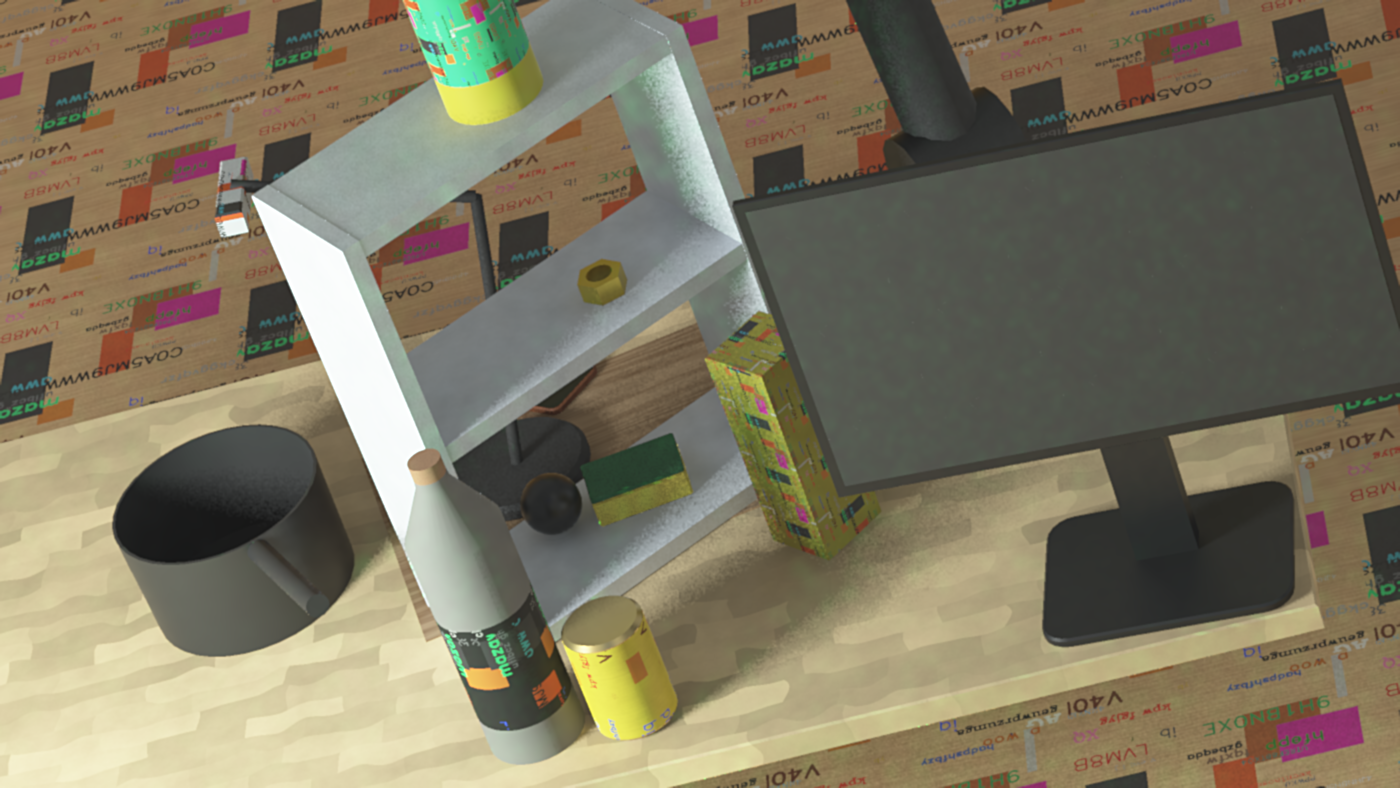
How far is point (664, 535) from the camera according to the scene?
4845 millimetres

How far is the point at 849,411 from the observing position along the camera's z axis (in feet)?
14.903

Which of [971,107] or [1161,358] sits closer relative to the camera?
[1161,358]

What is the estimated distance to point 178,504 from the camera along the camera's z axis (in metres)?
5.041

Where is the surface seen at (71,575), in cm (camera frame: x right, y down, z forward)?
(-59.9, 17.3, 511.2)

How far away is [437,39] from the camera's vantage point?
14.975ft

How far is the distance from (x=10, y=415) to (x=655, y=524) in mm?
1853

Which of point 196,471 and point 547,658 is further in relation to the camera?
point 196,471

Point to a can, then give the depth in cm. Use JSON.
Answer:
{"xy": [619, 667], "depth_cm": 460.5}

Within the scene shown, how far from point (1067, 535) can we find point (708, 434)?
0.418m

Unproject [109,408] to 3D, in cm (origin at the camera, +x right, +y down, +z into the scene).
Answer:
(-71.3, 1.8, 647.8)

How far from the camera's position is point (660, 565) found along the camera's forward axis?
15.874 ft

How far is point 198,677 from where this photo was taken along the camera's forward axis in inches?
193.75

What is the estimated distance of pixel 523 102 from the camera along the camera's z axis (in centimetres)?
460.9

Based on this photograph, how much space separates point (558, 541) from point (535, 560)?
29 millimetres

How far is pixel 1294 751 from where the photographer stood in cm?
534.0

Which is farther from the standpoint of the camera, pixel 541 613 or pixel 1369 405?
pixel 1369 405

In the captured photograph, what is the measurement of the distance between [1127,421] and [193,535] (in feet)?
3.287

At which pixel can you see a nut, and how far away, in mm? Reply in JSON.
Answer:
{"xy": [602, 282], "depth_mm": 4743}
